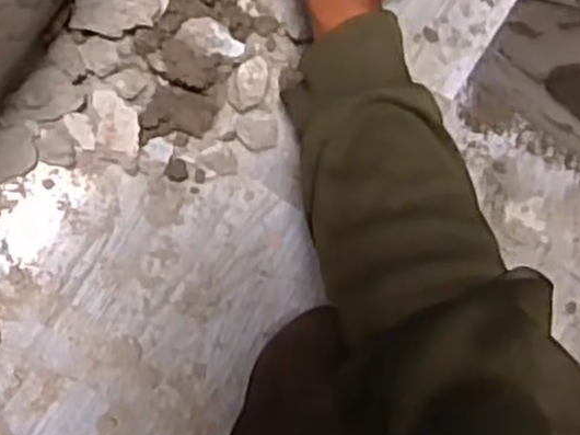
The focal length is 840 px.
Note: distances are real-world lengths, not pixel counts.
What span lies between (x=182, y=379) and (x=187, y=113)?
180mm

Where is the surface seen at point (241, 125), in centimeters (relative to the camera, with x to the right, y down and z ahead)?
(-3.4, -6.2, 56.8)

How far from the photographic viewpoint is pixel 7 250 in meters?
0.54

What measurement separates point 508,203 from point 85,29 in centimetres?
44.7

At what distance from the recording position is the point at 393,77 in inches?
18.73

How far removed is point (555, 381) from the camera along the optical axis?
355 mm

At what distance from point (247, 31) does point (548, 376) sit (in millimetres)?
314

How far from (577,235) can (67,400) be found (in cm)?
51.8

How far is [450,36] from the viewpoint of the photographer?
24.00 inches

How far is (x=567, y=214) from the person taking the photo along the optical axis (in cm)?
83.5

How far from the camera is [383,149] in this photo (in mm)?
450

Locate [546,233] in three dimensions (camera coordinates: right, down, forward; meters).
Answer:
(0.240, 0.016, 0.829)

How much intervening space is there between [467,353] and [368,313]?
2.38 inches

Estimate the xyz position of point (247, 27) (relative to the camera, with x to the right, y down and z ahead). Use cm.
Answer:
(-3.0, -12.7, 56.8)

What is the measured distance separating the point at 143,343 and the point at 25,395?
8.6cm

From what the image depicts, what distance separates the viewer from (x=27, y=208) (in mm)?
545

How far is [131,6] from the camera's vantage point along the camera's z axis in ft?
1.73

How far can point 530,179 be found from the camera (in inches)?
32.41
